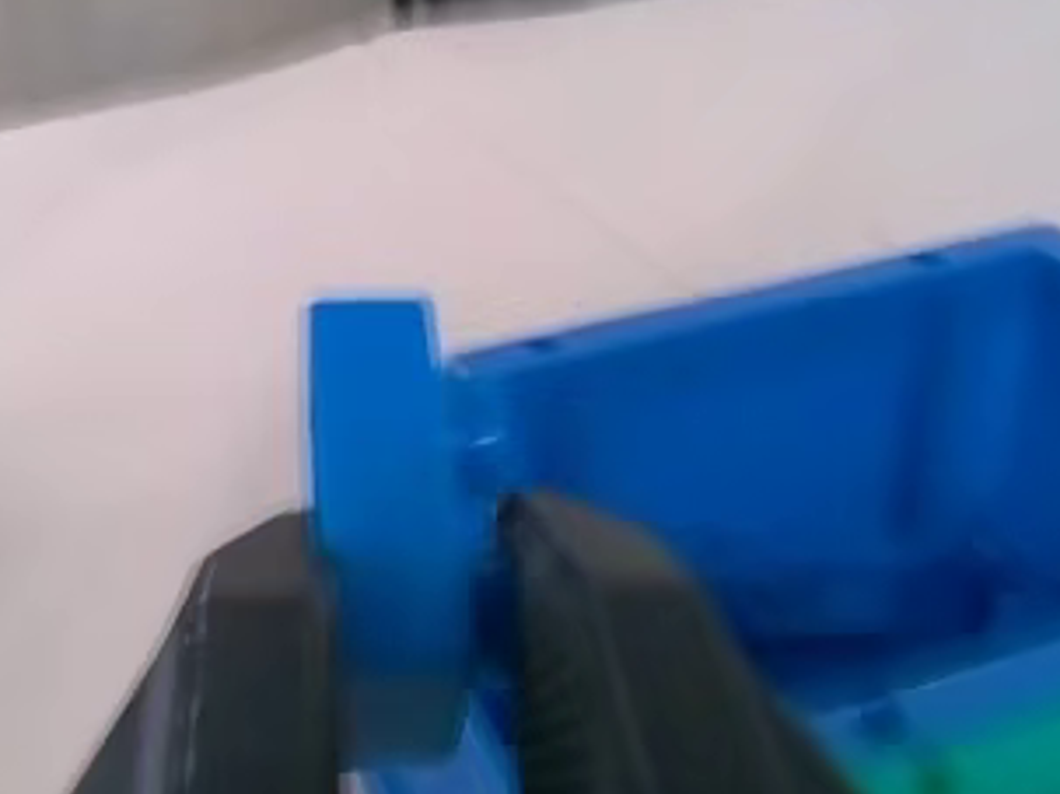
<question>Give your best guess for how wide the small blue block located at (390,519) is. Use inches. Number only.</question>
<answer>0.5</answer>
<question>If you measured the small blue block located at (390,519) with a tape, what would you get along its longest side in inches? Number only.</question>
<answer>1.4</answer>
